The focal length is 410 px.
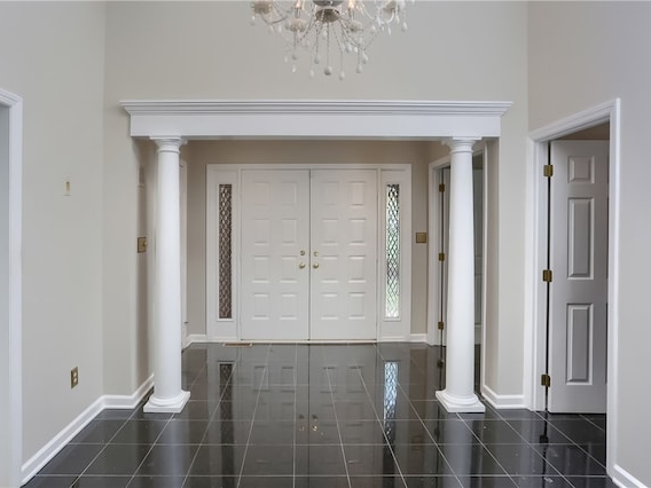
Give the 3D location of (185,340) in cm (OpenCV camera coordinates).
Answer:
(-162, 111, 464)

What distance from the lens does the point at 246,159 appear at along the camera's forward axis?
4.73 m

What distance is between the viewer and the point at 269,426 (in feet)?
9.15

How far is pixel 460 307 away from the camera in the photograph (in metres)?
3.13

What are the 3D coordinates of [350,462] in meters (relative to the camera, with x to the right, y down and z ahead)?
(0.14, 1.28, 2.39)

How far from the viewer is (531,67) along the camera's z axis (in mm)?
3072

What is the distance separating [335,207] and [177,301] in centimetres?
228

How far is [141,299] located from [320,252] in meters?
2.12

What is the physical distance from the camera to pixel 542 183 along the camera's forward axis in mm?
3058

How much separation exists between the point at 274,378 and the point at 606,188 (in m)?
3.09

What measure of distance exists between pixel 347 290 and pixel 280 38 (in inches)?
111

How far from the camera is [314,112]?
3.02 meters

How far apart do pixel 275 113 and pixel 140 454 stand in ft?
8.01

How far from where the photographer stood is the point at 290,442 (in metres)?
2.59

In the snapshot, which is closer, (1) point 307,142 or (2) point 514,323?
(2) point 514,323

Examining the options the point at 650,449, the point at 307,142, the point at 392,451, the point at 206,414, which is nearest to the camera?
the point at 650,449

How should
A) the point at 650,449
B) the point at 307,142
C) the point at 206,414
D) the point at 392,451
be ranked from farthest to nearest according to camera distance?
the point at 307,142 → the point at 206,414 → the point at 392,451 → the point at 650,449

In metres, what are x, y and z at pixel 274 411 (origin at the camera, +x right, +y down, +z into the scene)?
(-0.38, 1.25, 3.02)

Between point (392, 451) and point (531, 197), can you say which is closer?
point (392, 451)

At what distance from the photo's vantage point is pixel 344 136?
308 cm

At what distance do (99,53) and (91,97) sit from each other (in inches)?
14.9

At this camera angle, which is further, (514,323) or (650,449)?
(514,323)

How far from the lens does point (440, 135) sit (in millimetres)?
3084
